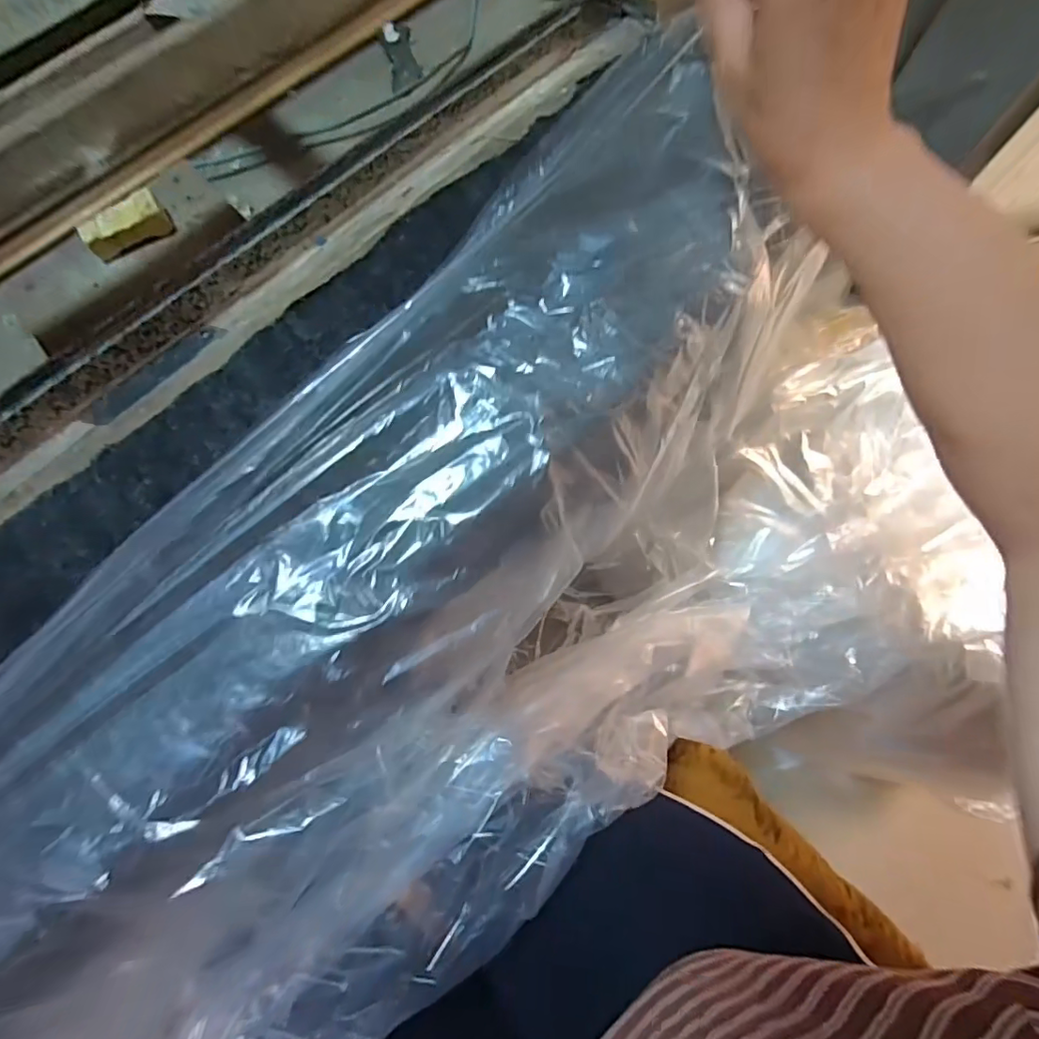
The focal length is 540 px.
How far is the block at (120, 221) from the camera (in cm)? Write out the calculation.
Endpoints: (90, 250), (164, 207)
Physical size ≈ 5.4 cm
Apparent size = sqrt((164 - 90)^2 + (250 - 207)^2) = 86 px
Depth = focal length * physical size / apparent size = 540 * 5.4 / 86 = 33.9 cm
